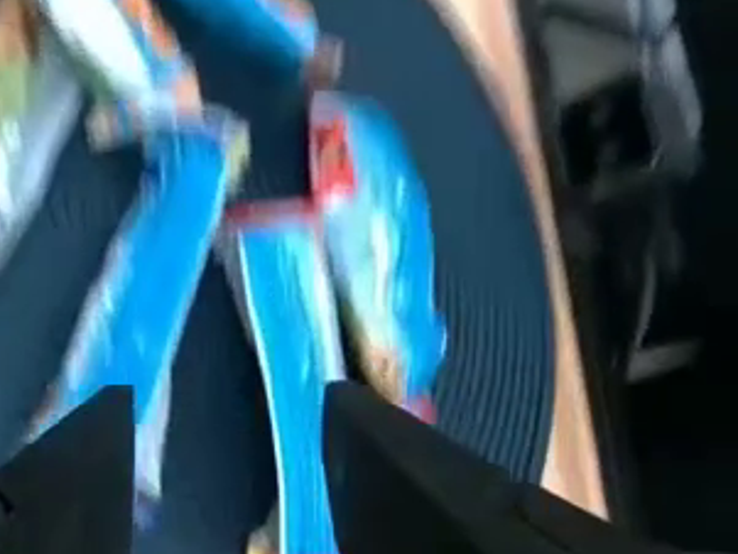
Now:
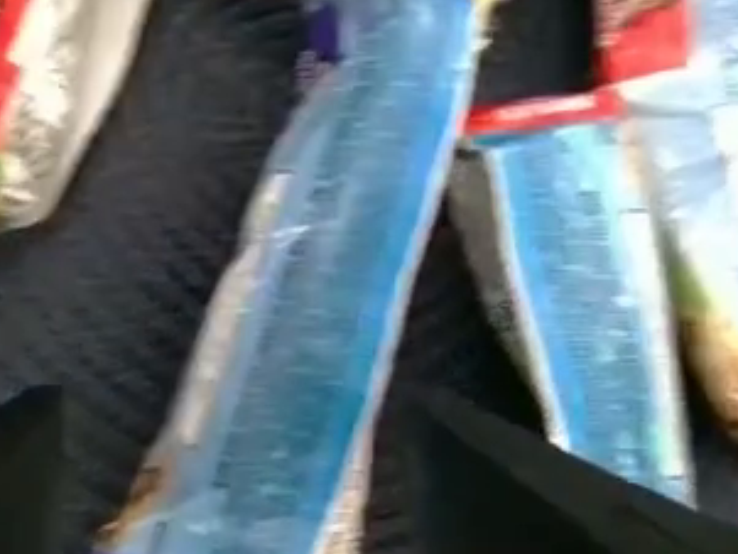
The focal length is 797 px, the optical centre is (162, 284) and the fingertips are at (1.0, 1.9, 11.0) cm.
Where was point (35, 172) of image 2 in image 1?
out of view
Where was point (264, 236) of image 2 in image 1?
[112, 282]
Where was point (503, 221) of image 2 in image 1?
[246, 276]
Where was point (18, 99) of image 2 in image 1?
out of view
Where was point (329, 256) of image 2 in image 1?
[146, 292]
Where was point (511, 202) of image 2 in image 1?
[250, 265]
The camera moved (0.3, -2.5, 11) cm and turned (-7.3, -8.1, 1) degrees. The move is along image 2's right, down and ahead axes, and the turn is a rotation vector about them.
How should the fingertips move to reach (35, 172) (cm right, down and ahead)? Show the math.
Match in image 1: out of view, so can't triangulate
Estimated depth ≈ 11.6 cm
Right of the camera = (x − centre x) × depth / focal length = (35 − 162) × 11.6 / 797 = -1.8 cm
Down from the camera = (y − centre y) × depth / focal length = (172 − 284) × 11.6 / 797 = -1.6 cm
From the fingertips = (right, down, depth) − fingertips = (-1.8, -1.6, 11.6) − (1.0, 1.9, 11.0) = (-2.8, -3.5, 0.6) cm
Between the fingers? no
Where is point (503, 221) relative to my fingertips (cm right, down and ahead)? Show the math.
Match in image 1: (246, 276)
Lens distortion: small
Corrected for the turn = (246, 276) rotated by (7.3, 8.1, -1) degrees = (363, 170)
Parallax in x = 363 − 503 = -140 px
Pixels from centre = 363 − 162 = 201 px
Depth = (focal length × move right − pixels from centre × move ahead) / parallax = (797 × 0.3 − 201 × 11) / (-140) = (239.1 − 2211) / (-140) = -1971.9 / (-140) = 14.1 cm
Right of the camera = (x − centre x) × depth / focal length = (503 − 162) × 14.1 / 797 = 6.0 cm
Down from the camera = (y − centre y) × depth / focal length = (221 − 284) × 14.1 / 797 = -1.1 cm
From the fingertips = (right, down, depth) − fingertips = (6.0, -1.1, 14.1) − (1.0, 1.9, 11.0) = (5.0, -3.0, 3.1) cm
Between the fingers? no
